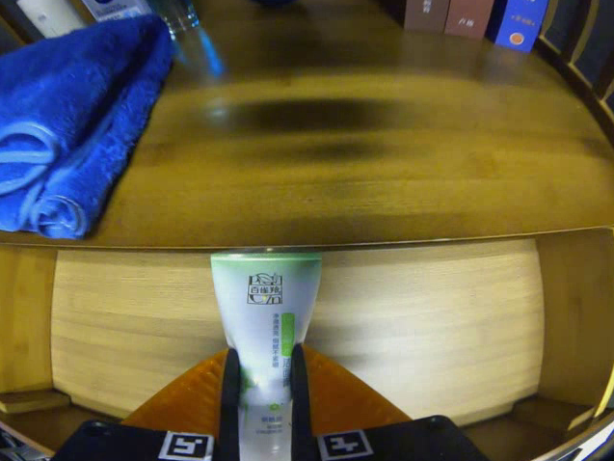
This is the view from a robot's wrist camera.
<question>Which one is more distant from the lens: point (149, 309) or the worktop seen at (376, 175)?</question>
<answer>Probably point (149, 309).</answer>
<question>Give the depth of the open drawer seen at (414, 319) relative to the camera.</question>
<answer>The camera is 24.0 centimetres from the open drawer seen at (414, 319).</answer>
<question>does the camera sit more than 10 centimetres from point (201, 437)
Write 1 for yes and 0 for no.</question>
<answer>0</answer>
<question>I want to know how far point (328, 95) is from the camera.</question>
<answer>About 16.9 centimetres from the camera.</answer>
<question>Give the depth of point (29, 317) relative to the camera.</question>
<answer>Roughly 21.0 centimetres from the viewpoint.</answer>
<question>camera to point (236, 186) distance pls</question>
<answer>It's about 15.1 centimetres away.</answer>
